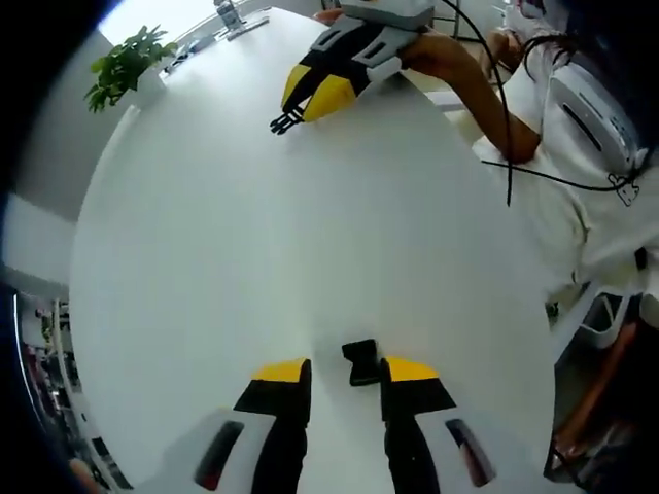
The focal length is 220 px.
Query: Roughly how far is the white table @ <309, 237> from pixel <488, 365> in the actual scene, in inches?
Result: approximately 6.1 in
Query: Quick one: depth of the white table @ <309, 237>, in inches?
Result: approximately 5.8 in
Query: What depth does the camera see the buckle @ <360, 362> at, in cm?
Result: approximately 11.8 cm
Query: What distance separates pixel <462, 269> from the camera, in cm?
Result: approximately 12.5 cm
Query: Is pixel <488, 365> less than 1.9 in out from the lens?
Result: no
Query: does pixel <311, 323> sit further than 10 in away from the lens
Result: no
